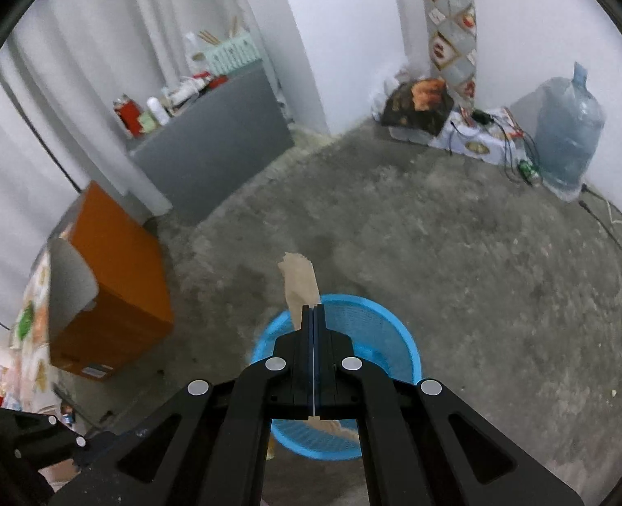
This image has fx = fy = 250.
closest to cam between the spot at [481, 366] and the spot at [464, 80]?
The spot at [481, 366].
closest to cam between the spot at [315, 163] and the spot at [216, 291]?
The spot at [216, 291].
closest to cam between the spot at [191, 247] and the spot at [200, 128]?
The spot at [200, 128].
